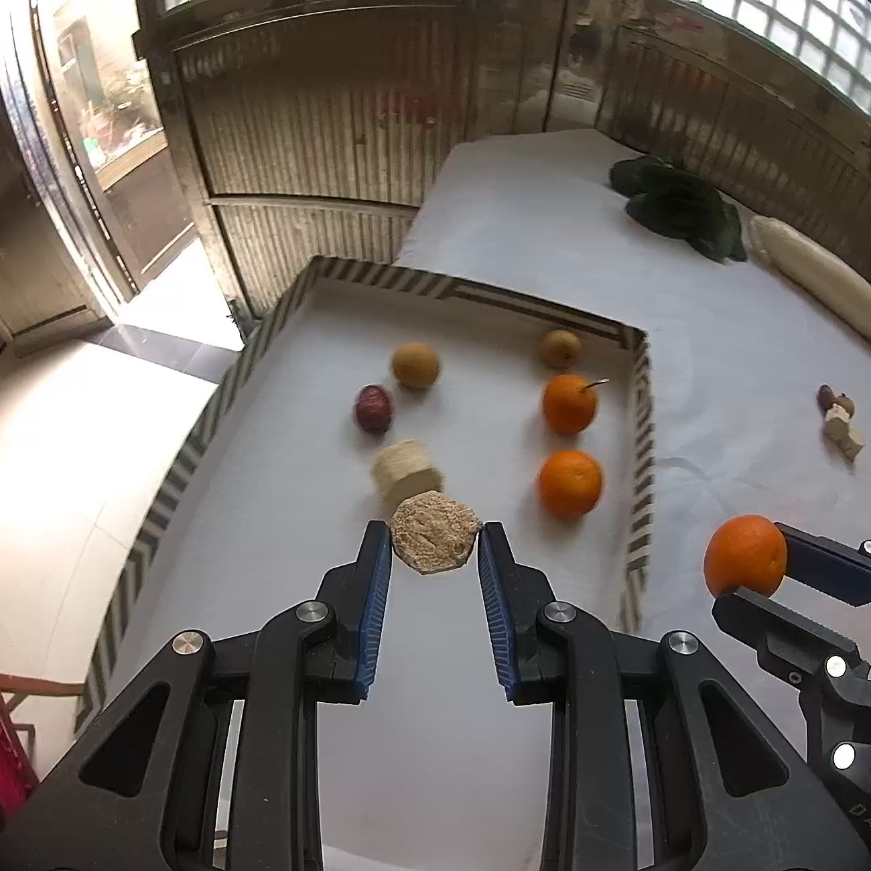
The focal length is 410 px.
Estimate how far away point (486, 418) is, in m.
0.232
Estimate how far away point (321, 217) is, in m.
0.777
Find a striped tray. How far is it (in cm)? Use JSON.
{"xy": [532, 315], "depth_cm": 24.5}
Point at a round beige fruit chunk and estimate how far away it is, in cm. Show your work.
Pixel: (435, 530)
Edges: (393, 514), (470, 553)
Size in the image = √((470 - 393)² + (553 - 514)²) = 86 px
Actual size ≈ 2.5 cm
Depth = focal length × actual size / size in the image = 410 × 2.5 / 86 = 11.9 cm
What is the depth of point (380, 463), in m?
0.189
